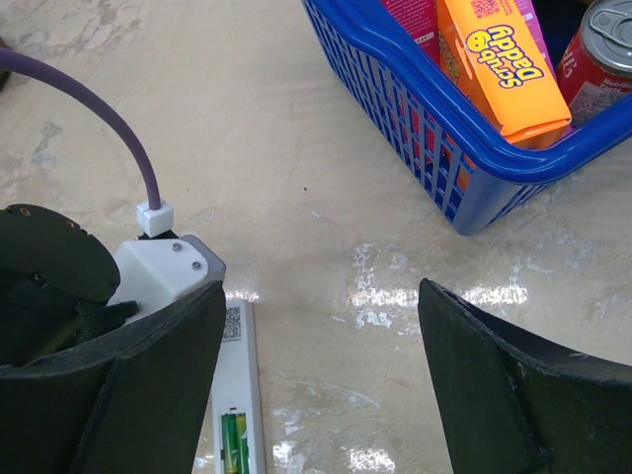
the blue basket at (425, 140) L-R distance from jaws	right 6.5 cm
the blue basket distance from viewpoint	24.4 cm
